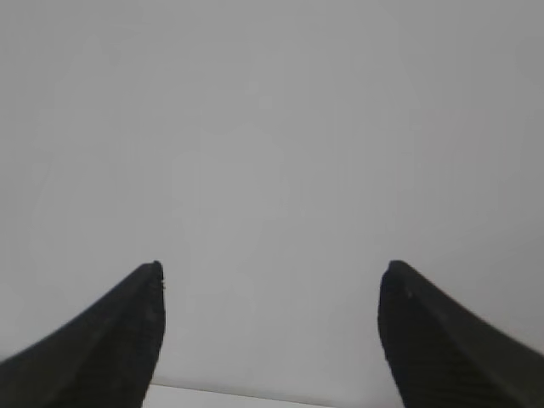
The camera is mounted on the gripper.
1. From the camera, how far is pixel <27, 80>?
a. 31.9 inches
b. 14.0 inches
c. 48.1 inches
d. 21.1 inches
d. 21.1 inches
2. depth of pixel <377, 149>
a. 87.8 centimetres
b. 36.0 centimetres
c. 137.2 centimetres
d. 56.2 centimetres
d. 56.2 centimetres
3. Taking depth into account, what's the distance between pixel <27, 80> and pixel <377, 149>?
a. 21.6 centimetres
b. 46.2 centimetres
b. 46.2 centimetres
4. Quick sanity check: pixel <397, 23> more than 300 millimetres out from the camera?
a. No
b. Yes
b. Yes
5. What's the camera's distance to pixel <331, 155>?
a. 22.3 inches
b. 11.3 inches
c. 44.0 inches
a. 22.3 inches
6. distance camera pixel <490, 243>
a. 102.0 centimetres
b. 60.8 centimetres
b. 60.8 centimetres
